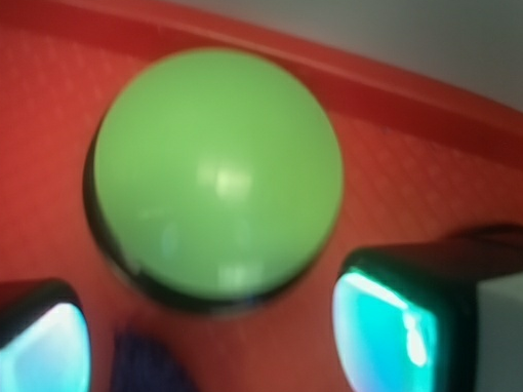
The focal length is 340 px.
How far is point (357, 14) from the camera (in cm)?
12.0
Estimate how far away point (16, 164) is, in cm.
12.2
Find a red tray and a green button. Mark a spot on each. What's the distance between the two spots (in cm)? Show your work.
Red tray: at (19, 55), depth ≈ 13.2 cm
Green button: at (217, 162), depth ≈ 9.0 cm
Gap in the image plane ≈ 9.1 cm
Depth gap = 13.2 - 9.0 = 4.2 cm
Distance = √(gap in the image plane² + depth gap²) = √(9.1² + 4.2²) = 10.0 cm
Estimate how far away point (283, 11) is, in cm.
12.6
